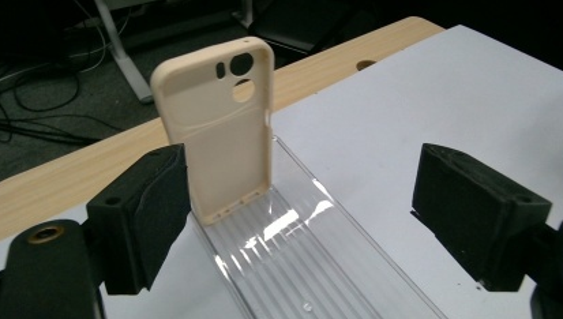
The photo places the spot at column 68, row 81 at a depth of 1.367 meters.
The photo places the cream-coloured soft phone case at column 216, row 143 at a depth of 0.232 meters.
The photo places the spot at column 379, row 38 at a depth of 0.571 meters.
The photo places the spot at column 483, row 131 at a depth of 0.395 meters.
